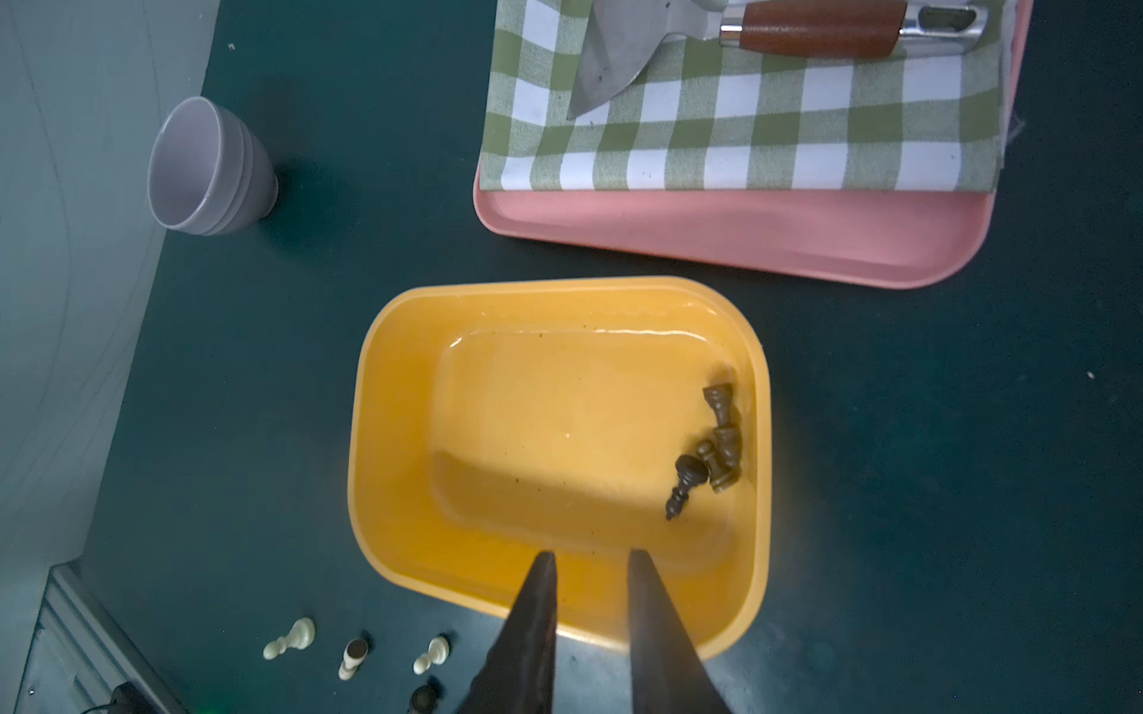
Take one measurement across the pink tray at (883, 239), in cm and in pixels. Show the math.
Real span ≈ 29.3 cm
Edges: (480, 219), (982, 242)
Apparent span = sqrt((982 - 480)^2 + (242 - 219)^2) = 503 px
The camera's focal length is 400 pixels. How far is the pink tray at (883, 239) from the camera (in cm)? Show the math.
Depth = focal length * real span / apparent span = 400 * 29.3 / 503 = 23.3 cm
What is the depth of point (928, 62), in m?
0.209
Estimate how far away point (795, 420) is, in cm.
22.9
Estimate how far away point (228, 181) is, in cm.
35.7
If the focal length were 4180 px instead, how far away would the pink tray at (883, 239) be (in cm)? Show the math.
Depth = focal length * real span / apparent span = 4180 * 29.3 / 503 = 243.5 cm
